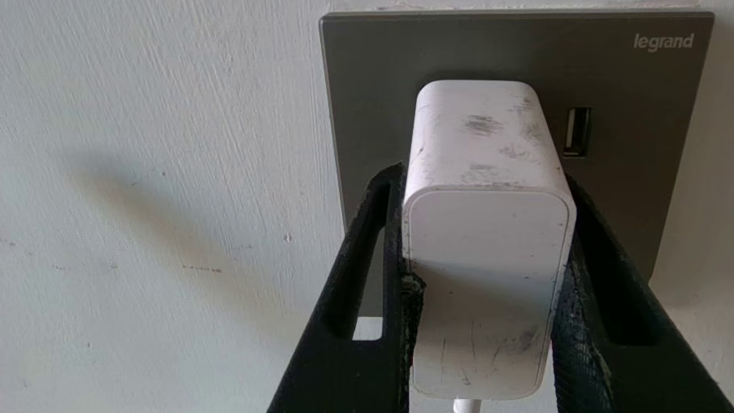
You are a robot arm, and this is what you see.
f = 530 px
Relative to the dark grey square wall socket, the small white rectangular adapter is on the left in the image.
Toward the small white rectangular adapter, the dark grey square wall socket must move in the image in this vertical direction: down.
